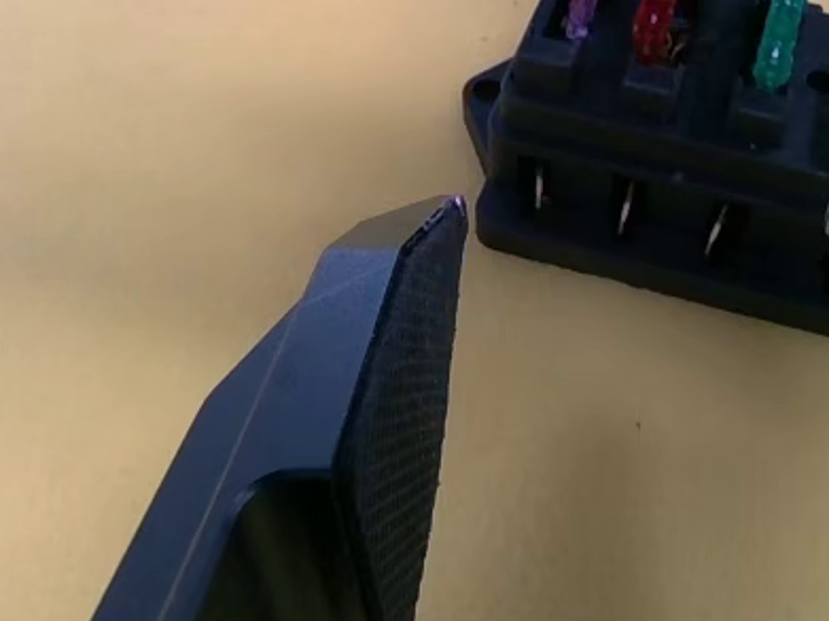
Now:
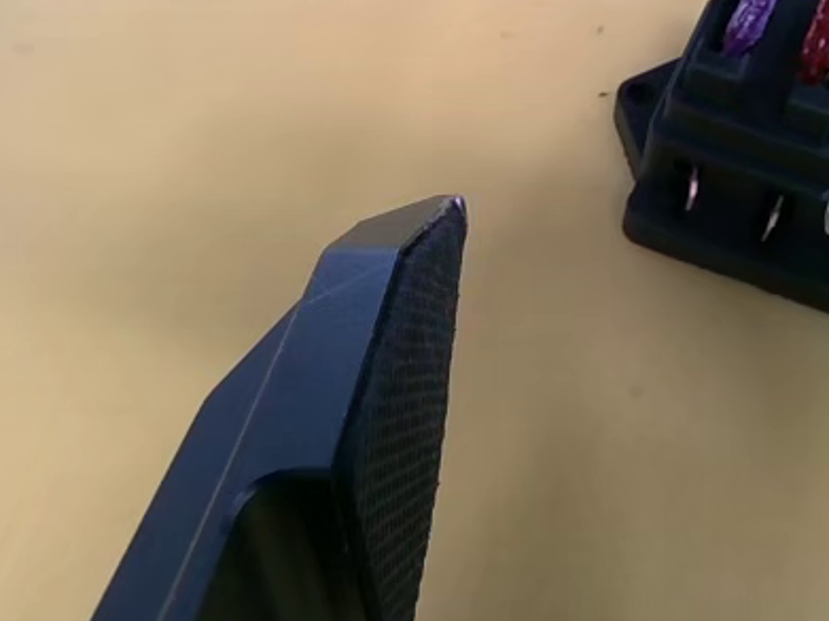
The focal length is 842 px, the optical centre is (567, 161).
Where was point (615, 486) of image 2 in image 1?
[470, 505]
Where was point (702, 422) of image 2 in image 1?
[564, 428]
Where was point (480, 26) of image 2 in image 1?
[328, 33]
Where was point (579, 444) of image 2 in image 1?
hidden
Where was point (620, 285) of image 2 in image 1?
[478, 291]
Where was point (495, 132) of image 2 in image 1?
[344, 143]
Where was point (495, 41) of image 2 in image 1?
[343, 48]
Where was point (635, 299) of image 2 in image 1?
[494, 305]
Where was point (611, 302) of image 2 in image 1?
[469, 310]
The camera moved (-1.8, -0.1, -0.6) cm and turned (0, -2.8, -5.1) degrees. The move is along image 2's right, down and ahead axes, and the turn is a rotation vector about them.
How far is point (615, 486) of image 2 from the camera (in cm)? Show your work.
In image 1: (470, 505)
Lens distortion: small
With the camera's turn undone = (470, 505) rotated by (0, 2.8, 5.1) degrees = (481, 495)
Parallax in x = 481 - 615 = -134 px
Pixels from centre = 481 - 567 = -86 px
Depth = (focal length * move right - pixels from centre * move ahead) / parallax = (842 * (-1.8) - (-86) * (-0.6)) / (-134) = (-1515.6 - 51.6) / (-134) = -1567.2 / (-134) = 11.7 cm
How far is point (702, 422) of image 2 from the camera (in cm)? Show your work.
In image 1: (564, 428)
Lens distortion: small
With the camera's turn undone = (564, 428) rotated by (0, 2.8, 5.1) degrees = (581, 429)
Parallax in x = 581 - 702 = -121 px
Pixels from centre = 581 - 567 = 14 px
Depth = (focal length * move right - pixels from centre * move ahead) / parallax = (842 * (-1.8) - 14 * (-0.6)) / (-121) = (-1515.6 - (-8.4)) / (-121) = -1507.2 / (-121) = 12.5 cm
